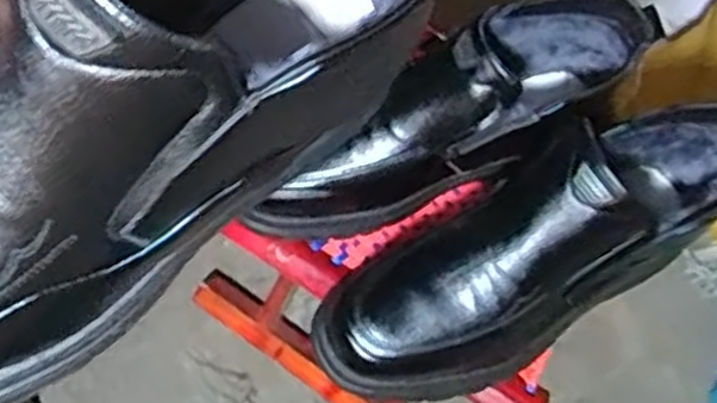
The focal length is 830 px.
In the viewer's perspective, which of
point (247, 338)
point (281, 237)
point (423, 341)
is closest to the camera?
point (423, 341)

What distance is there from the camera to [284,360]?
88.3cm

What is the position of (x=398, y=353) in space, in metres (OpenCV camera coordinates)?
(0.024, 0.096, 0.535)

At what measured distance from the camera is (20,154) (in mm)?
242

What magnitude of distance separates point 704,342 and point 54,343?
2.680 ft

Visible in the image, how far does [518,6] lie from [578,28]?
0.185 feet

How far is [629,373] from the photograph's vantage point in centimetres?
94.1

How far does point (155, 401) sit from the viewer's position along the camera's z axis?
0.875m

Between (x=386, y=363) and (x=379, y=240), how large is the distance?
130 millimetres

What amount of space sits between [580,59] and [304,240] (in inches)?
9.89

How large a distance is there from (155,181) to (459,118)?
1.079 feet

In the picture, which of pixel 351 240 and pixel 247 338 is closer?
pixel 351 240

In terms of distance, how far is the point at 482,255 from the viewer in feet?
1.778

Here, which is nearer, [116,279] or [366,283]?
[116,279]

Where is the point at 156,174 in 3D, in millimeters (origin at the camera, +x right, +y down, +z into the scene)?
(-64, -8, 258)

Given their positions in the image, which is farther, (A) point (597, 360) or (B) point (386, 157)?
(A) point (597, 360)

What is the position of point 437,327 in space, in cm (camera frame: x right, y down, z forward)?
(4.8, 7.9, 53.5)

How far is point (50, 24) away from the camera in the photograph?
0.710 feet

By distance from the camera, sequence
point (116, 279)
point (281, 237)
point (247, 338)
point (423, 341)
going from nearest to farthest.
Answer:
point (116, 279)
point (423, 341)
point (281, 237)
point (247, 338)

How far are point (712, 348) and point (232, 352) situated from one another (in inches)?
20.37

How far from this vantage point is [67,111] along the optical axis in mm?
235

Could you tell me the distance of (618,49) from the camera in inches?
23.67

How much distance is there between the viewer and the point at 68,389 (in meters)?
0.856
